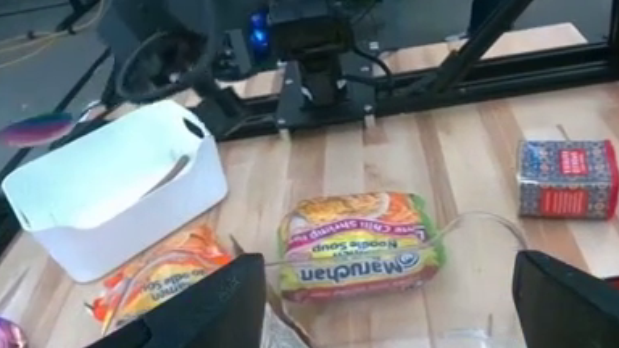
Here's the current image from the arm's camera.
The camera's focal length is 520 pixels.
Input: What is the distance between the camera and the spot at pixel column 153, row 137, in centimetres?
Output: 64.3 centimetres or so.
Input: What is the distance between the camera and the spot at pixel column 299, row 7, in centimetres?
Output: 56.9 centimetres or so.
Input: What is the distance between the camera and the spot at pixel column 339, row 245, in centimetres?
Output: 42.3 centimetres or so.
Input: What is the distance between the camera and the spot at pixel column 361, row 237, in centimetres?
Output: 43.1 centimetres or so.
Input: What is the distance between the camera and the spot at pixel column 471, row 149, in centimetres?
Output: 56.0 centimetres or so.
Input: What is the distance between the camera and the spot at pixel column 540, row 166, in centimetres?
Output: 44.5 centimetres or so.
